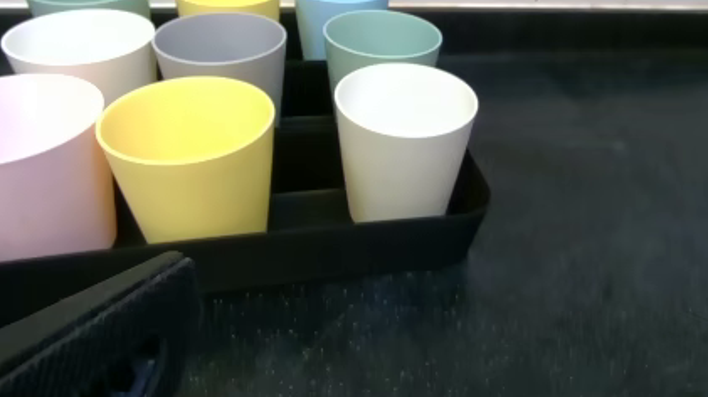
To get the green cup at [370, 36] over to the pink cup at [5, 162], would it have to go right or left in the image?
left
If a person carried the pink cup at [5, 162] to the white cup at [404, 103], would they be moving it farther from the camera or closer to the camera?
farther
In the picture, does the path from the black tray at [315, 246] to the white cup at [404, 103] go down or up?
up
If the robot picked up the pink cup at [5, 162], which horizontal direction would it need to carry it to reach the black tray at [315, 246]?
right
Answer right or left: where is the pink cup at [5, 162] relative to the white cup at [404, 103] in the photo?
left
Is the measured width of the white cup at [404, 103] below 10 cm? Answer yes or no.
Yes.
Which way, up or down in the image, would the green cup at [370, 36] have to slide to end up at the black tray at [315, 246]?
down
Toward the pink cup at [5, 162], does the black tray at [315, 246] need to move up or down in the image?
up
